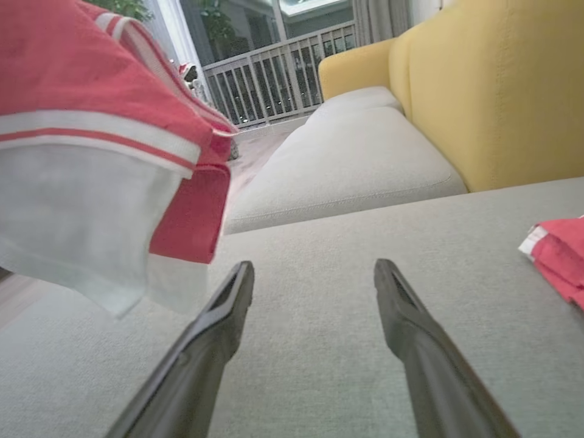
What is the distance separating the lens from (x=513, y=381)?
0.565 feet

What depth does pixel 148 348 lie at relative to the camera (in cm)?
29.7

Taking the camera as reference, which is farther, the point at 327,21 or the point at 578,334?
the point at 327,21

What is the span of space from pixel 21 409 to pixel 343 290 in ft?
1.10

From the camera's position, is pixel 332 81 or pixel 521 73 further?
pixel 332 81

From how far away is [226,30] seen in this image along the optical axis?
3.91 meters

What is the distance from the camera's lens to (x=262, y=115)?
4266mm

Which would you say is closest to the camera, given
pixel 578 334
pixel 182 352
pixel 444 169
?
pixel 182 352

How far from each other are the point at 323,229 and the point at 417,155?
416 mm

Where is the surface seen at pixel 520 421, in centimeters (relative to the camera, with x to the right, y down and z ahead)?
(13.0, 11.6, 15.1)

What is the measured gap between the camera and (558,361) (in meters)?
0.17

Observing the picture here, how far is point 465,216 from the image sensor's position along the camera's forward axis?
35.9cm

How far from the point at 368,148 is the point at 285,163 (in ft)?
0.79

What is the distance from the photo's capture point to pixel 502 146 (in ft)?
1.71

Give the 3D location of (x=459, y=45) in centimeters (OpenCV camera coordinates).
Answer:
(34.3, -35.6, 61.5)

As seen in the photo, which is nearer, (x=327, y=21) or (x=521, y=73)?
(x=521, y=73)

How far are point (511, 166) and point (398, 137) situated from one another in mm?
405

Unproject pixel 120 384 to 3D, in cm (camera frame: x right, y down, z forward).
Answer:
(-15.6, 15.0, 26.7)

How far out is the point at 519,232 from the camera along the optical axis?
11.79 inches

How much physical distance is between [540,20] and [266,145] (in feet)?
10.67

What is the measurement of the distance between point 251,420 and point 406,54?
1767 millimetres

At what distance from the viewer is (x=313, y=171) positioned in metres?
0.76

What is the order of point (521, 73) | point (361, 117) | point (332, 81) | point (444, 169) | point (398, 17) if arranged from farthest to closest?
point (398, 17), point (332, 81), point (361, 117), point (444, 169), point (521, 73)
